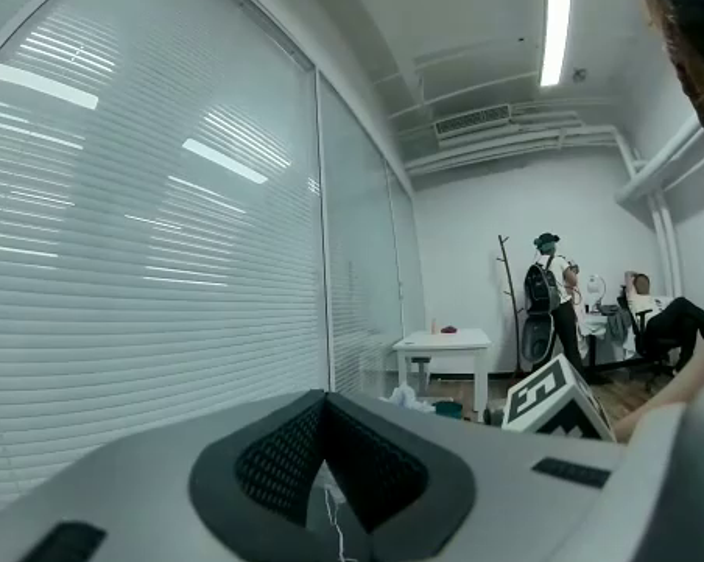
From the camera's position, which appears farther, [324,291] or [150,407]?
[324,291]

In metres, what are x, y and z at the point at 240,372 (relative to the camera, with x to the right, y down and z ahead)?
(-0.281, 0.237, 0.536)

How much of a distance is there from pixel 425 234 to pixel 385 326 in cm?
195.3

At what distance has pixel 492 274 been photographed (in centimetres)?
273.6

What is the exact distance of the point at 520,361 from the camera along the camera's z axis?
8.116 ft

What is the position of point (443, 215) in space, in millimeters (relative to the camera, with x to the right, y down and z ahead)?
(1222, -867, 3017)

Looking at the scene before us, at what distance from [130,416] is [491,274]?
326.6 centimetres

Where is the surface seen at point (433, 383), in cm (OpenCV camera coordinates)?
(109.8, 135.1, 292.3)

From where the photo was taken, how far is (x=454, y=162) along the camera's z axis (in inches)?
104.75

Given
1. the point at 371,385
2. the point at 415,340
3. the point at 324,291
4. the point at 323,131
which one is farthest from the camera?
the point at 415,340

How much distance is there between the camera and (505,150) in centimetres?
238.3

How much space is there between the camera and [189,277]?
0.443 m

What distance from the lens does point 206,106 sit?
19.20 inches

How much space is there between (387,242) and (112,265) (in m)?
1.590

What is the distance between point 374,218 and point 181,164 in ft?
4.078

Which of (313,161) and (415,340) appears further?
(415,340)

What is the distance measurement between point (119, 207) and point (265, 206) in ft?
1.379

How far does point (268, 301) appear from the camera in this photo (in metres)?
0.658

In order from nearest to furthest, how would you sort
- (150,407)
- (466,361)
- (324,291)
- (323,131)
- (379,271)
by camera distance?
(150,407)
(324,291)
(323,131)
(379,271)
(466,361)

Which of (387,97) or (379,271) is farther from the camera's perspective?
(387,97)

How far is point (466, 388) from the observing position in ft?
8.754

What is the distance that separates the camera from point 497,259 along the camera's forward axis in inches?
107.94

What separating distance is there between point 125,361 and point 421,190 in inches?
137.17
